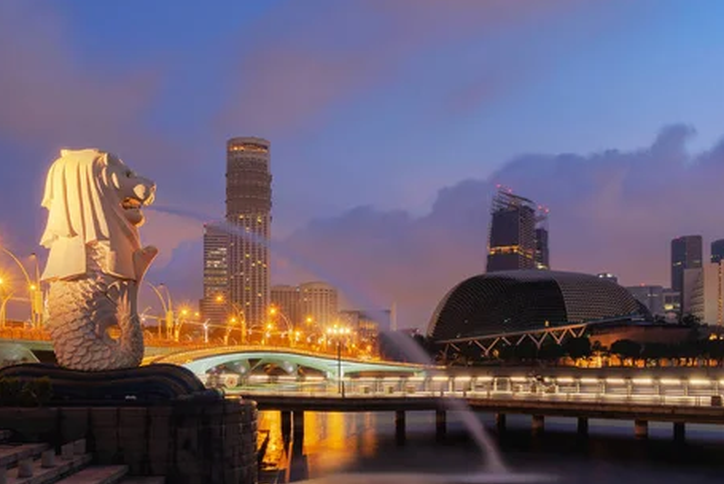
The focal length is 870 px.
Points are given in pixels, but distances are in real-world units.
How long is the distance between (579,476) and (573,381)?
41.5 ft

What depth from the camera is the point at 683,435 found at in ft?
162

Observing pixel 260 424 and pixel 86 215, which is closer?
pixel 86 215

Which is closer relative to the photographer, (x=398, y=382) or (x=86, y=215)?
(x=86, y=215)

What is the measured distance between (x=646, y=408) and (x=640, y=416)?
0.69 m

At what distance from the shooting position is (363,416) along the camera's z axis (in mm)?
77635

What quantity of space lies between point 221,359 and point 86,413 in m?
52.2

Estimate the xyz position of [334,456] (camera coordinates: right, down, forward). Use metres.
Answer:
(-1.47, 11.80, 48.31)

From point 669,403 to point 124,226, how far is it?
28.8 metres

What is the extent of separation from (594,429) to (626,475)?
1898 cm

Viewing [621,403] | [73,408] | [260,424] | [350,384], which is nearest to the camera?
[73,408]

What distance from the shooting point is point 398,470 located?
139 feet

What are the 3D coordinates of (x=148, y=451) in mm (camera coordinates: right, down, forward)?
(-6250, 6148, 26020)

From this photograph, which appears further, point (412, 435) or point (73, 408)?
point (412, 435)

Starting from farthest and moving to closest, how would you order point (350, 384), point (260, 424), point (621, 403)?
point (260, 424), point (350, 384), point (621, 403)

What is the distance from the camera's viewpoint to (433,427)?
2491 inches

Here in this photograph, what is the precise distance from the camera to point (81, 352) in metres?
28.4

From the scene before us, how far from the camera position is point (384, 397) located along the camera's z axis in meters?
50.1

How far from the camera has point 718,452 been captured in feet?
149

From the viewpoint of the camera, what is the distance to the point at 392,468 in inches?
1694

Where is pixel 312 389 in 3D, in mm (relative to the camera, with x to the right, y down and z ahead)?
(-2979, 8947, 53305)

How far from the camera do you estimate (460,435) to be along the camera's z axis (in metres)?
56.5

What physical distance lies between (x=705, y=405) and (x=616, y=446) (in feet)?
25.1
